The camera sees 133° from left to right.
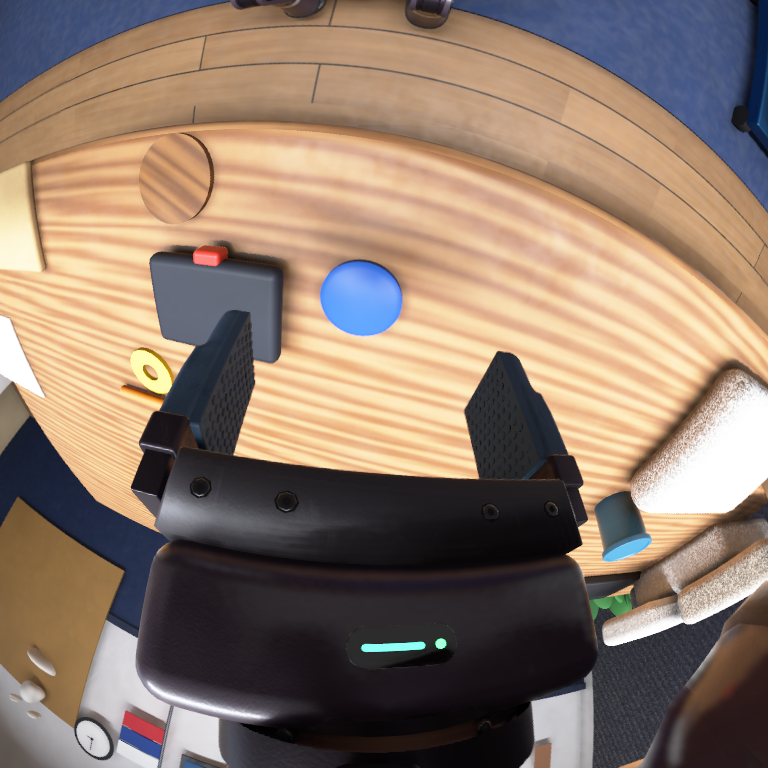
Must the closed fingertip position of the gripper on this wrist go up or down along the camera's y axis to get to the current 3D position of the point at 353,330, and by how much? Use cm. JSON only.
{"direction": "up", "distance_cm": 3.7}

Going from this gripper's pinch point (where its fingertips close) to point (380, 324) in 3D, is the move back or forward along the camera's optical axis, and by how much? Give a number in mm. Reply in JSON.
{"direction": "forward", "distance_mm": 132}

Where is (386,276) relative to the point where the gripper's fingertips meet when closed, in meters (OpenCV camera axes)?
(0.007, -0.073, 0.107)

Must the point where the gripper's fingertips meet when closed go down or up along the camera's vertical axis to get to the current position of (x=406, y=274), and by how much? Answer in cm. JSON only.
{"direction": "up", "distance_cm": 7.7}

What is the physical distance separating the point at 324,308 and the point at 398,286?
63mm

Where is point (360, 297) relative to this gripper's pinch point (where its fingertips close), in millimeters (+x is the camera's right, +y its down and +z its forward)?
(-13, -60, 118)

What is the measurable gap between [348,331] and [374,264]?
2.47 inches

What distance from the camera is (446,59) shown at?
0.564 metres

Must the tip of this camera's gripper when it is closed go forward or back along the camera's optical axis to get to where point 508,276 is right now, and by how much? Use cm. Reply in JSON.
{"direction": "forward", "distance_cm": 10.1}

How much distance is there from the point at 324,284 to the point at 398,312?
6.3cm

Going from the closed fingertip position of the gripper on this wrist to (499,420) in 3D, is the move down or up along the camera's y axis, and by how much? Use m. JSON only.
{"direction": "down", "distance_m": 0.021}

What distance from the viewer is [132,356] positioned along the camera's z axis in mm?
321

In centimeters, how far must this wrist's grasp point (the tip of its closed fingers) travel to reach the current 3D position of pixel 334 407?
21.9

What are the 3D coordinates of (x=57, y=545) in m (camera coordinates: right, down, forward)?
(-2.609, 1.291, 1.464)

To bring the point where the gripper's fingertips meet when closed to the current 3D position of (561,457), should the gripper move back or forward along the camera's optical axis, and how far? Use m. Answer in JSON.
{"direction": "back", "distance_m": 0.042}

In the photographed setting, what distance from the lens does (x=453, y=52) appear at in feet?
1.791

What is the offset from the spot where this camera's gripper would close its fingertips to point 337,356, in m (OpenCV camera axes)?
(-0.037, -0.018, 0.169)

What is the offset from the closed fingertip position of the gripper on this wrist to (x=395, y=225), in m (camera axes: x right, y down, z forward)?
(0.014, -0.107, 0.087)

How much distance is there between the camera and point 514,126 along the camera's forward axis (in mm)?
666

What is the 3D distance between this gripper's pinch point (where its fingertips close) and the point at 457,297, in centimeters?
14.8
